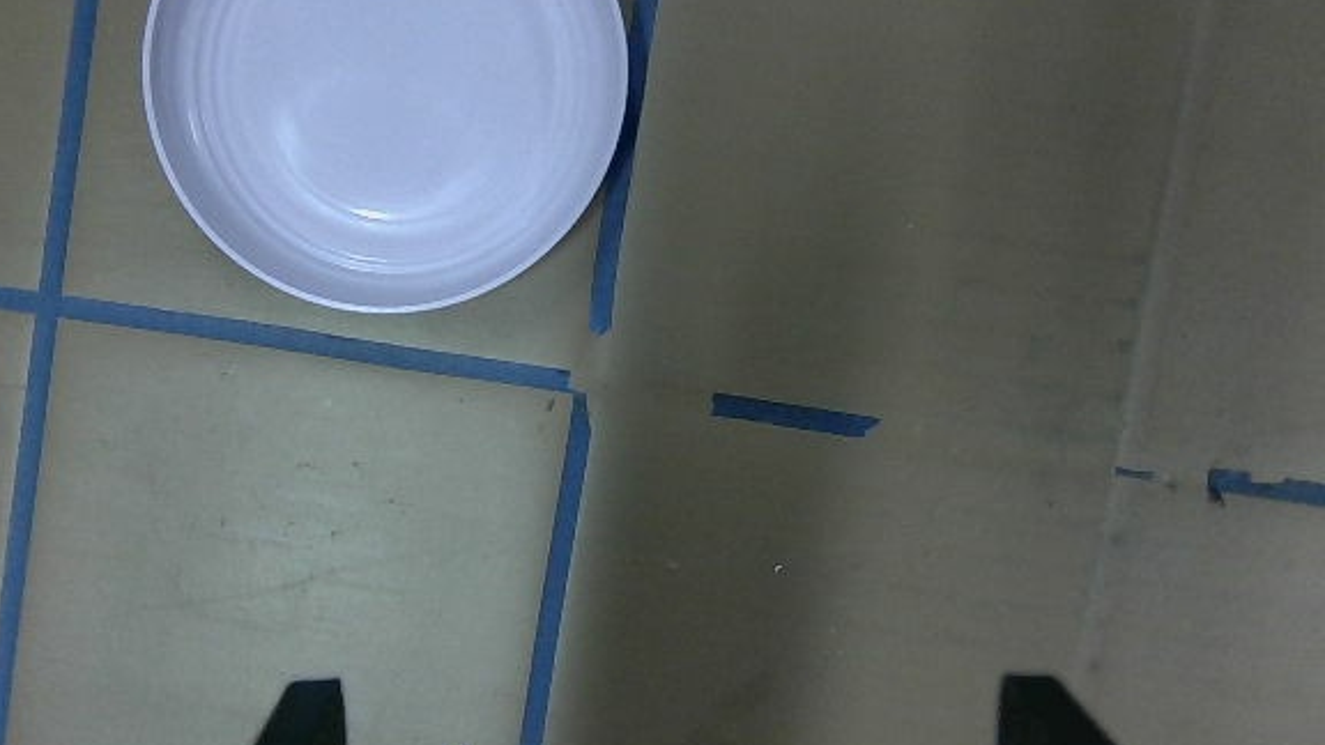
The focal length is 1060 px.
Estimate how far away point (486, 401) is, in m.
0.47
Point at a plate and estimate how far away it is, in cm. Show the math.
Position in the image: (387, 26)
Opposite edges: (143, 68), (626, 68)
Size in pixels = 626 − 143 = 483 px
Real size ≈ 20.1 cm
Distance = focal length × real size / size in pixels = 1060 × 20.1 / 483 = 44.1 cm
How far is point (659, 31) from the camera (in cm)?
46.4
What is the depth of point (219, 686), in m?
0.48
